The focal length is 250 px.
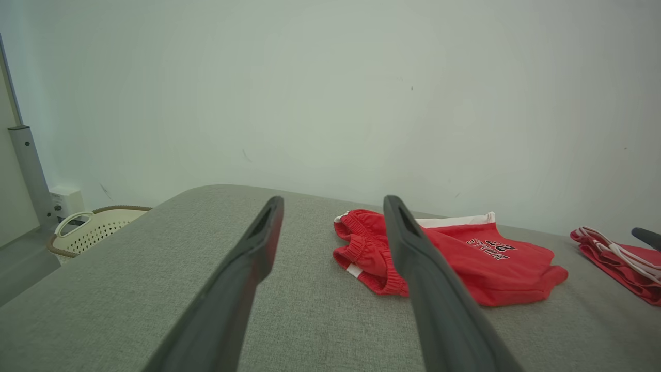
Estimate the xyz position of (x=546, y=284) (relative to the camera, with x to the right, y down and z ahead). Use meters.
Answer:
(0.259, 0.127, 0.288)

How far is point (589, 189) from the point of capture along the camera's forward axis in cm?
58.6

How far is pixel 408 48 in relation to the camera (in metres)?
0.54

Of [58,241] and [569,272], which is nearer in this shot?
[569,272]

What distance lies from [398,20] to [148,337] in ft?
2.10

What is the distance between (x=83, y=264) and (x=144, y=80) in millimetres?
510

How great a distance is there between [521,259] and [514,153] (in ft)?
1.16

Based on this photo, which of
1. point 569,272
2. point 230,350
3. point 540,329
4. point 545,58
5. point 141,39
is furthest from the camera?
point 141,39

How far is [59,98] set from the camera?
644mm

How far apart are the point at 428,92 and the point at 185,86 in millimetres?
575

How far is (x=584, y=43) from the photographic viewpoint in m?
0.50

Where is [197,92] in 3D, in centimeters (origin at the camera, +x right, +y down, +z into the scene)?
(-32.2, -21.1, 60.3)

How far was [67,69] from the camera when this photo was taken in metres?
0.62

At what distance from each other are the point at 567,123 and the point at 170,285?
80.0 centimetres

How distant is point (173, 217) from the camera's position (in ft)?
1.23

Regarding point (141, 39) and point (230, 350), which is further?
point (141, 39)

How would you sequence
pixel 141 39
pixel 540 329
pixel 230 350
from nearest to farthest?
pixel 230 350 → pixel 540 329 → pixel 141 39

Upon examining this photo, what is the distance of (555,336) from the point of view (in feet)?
0.79

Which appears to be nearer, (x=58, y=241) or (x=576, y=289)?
(x=576, y=289)

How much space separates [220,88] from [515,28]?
66.3cm

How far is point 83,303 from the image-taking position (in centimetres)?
22.7

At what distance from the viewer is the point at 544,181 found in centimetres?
59.2

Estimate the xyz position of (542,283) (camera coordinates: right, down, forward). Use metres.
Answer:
(0.249, 0.122, 0.282)
